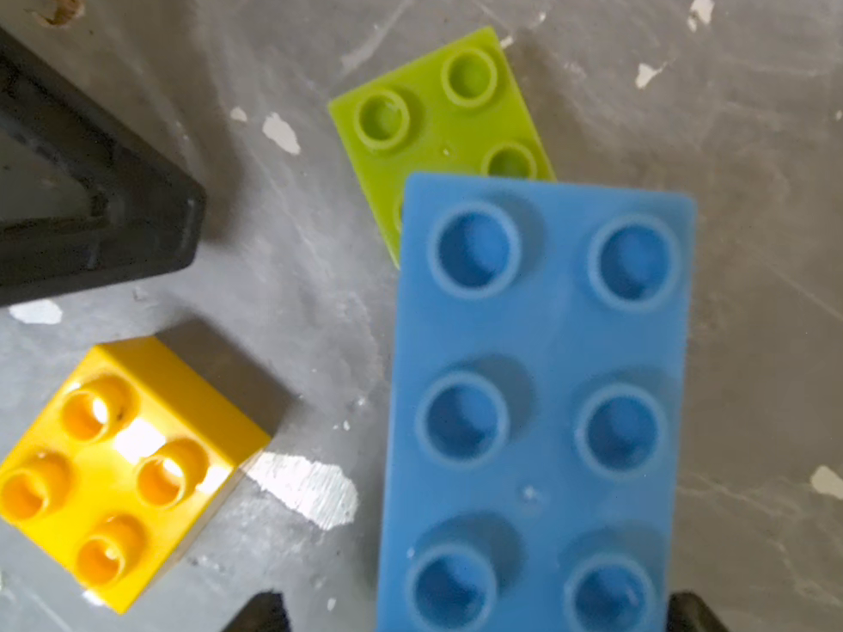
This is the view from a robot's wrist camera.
For the square lime-green brick at pixel column 438, row 117, the stationary target, which direction must the yellow brick at pixel column 123, row 465 be moved horizontally in the image? -> Right
quick one: in the image, would the square lime-green brick at pixel column 438, row 117 go down or up to get to the yellow brick at pixel column 123, row 465? -> Down
